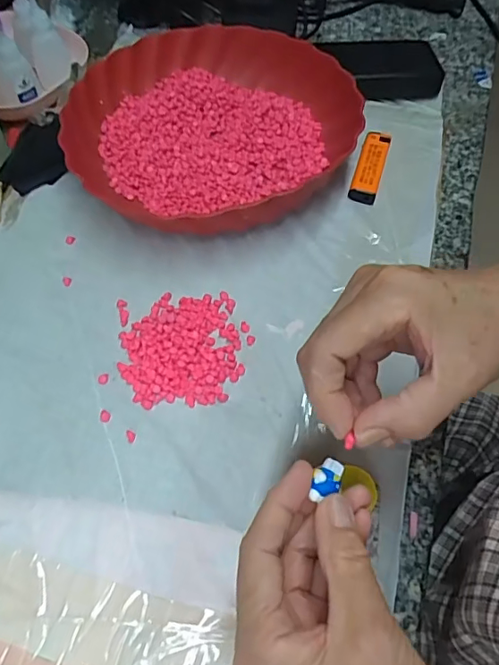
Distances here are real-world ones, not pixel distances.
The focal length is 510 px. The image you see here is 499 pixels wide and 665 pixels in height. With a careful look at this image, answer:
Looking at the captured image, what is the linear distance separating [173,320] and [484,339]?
0.700 feet

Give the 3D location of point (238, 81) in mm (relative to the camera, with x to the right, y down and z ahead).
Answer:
(-11, -252, 507)

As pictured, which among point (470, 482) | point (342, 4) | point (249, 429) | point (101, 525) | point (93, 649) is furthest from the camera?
point (342, 4)

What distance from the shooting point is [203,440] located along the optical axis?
0.324 m

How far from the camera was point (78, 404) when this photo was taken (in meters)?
0.339

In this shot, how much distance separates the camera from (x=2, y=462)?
319 mm

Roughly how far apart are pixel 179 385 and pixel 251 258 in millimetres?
124

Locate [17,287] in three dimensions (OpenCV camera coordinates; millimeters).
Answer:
(-179, -35, 390)

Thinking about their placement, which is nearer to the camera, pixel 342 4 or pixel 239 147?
pixel 239 147

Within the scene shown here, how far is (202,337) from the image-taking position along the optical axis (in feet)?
1.182

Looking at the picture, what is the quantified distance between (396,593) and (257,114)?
0.395 metres

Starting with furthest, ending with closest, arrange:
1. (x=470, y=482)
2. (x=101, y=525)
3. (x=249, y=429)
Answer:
(x=470, y=482), (x=249, y=429), (x=101, y=525)

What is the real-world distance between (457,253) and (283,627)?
329 mm

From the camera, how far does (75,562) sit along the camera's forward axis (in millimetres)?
288

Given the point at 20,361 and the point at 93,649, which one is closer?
the point at 93,649

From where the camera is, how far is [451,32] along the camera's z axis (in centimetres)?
60.0

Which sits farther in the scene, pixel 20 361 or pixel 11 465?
pixel 20 361

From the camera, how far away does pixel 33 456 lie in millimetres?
321

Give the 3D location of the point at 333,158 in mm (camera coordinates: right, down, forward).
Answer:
(73, -151, 439)

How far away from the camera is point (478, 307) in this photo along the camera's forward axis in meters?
0.225

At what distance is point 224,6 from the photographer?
539 millimetres

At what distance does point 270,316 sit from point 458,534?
7.82 inches
